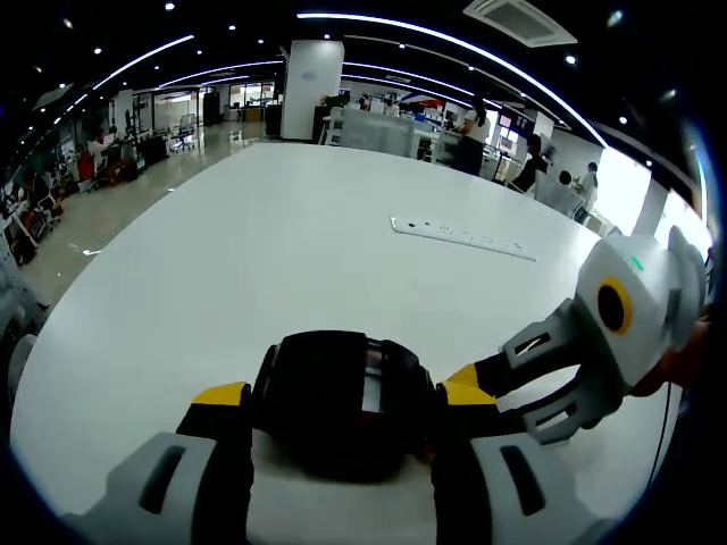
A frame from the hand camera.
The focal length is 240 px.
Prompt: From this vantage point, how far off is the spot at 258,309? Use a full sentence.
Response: From the viewpoint of this photo, the spot at 258,309 is 19.9 cm away.

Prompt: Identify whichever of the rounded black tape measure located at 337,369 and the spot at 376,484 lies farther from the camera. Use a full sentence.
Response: Out of the rounded black tape measure located at 337,369 and the spot at 376,484, the one further from the camera is the spot at 376,484.

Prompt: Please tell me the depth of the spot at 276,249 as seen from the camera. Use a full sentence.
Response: The picture puts the spot at 276,249 at a depth of 26.9 cm.

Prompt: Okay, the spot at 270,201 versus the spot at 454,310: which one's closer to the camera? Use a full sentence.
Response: Checking the spot at 270,201 against the spot at 454,310, the one with less depth is the spot at 454,310.

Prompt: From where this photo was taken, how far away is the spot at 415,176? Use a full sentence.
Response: The camera's distance to the spot at 415,176 comes out to 61.0 cm.

